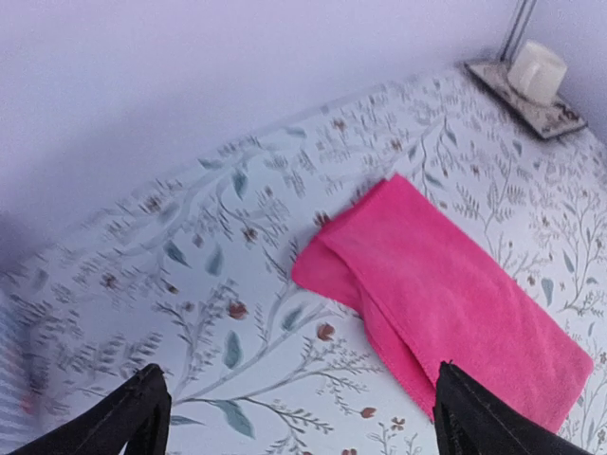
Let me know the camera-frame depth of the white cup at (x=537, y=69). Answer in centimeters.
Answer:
Around 40.6 cm.
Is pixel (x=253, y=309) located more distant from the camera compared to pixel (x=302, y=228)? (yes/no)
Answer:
no
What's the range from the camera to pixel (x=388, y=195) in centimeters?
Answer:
The depth is 30.8 cm.
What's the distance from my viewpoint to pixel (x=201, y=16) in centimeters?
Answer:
Roughly 22.7 cm from the viewpoint.
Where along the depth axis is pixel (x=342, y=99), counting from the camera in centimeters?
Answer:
42.0 cm.
